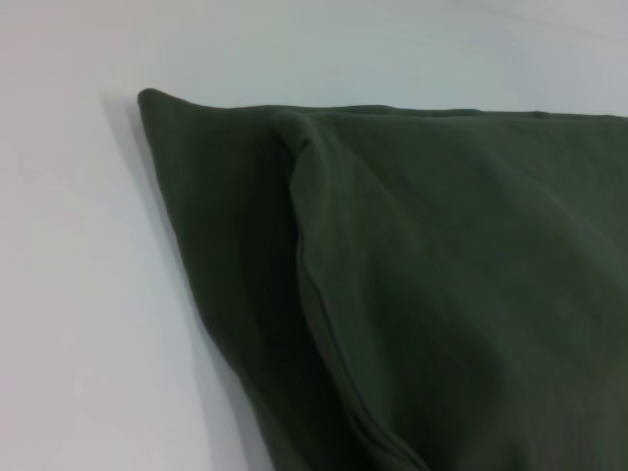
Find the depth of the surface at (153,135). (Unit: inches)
9.8
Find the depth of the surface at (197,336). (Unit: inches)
8.4
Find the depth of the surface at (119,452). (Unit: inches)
7.1
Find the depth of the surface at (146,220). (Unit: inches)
9.0
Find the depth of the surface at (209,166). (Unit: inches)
10.0
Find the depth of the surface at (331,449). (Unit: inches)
8.4
